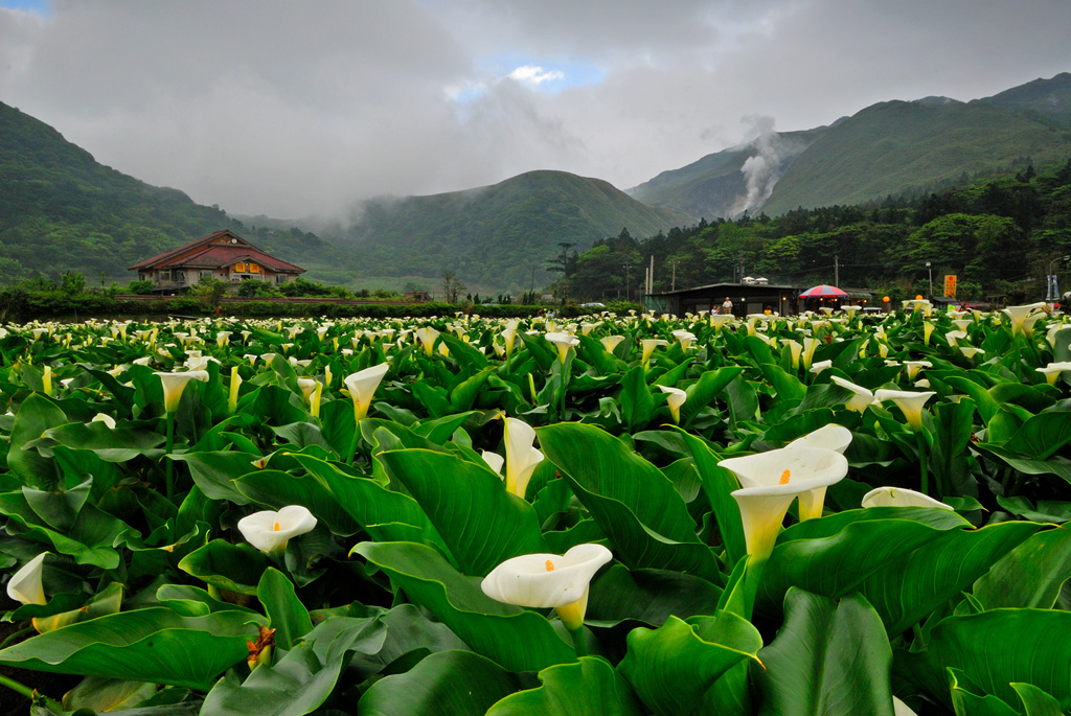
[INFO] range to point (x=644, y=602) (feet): 5.0
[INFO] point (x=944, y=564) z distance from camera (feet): 4.9
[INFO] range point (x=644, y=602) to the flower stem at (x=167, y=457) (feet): 3.8
